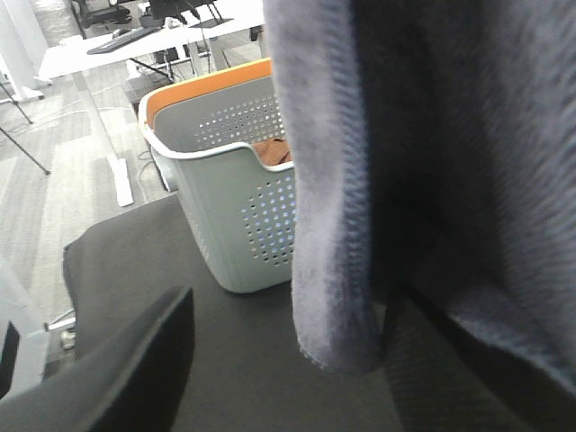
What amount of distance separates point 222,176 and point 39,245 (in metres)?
1.958

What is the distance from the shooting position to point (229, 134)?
66.5 cm

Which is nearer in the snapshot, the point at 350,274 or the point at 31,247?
the point at 350,274

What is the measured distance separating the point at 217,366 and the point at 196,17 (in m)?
1.971

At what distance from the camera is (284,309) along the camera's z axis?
1.607 ft

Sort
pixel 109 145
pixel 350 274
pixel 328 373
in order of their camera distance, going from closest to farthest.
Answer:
pixel 350 274
pixel 328 373
pixel 109 145

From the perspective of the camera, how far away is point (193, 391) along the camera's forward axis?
421mm

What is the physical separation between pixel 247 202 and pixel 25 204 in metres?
2.389

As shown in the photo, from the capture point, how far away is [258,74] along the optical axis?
644 millimetres

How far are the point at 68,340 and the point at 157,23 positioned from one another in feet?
4.988

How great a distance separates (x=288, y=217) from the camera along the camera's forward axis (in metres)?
0.479

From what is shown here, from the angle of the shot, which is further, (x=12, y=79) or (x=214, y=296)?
(x=12, y=79)

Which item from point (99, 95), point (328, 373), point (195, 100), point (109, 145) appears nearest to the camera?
point (328, 373)

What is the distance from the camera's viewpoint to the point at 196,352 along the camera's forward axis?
461 millimetres

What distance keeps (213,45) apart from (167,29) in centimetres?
47.8

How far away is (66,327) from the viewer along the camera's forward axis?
150.6cm

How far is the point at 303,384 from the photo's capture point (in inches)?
16.00

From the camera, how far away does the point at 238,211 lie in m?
0.460

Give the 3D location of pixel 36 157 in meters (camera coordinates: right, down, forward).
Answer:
(-1.641, -0.277, 2.963)

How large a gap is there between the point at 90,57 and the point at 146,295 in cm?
171.9

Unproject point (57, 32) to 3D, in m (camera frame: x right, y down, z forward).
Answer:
(-2.483, -1.802, 4.889)

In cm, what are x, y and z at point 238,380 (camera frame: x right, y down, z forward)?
(-4.6, 16.8, 42.3)

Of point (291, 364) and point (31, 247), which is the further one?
point (31, 247)
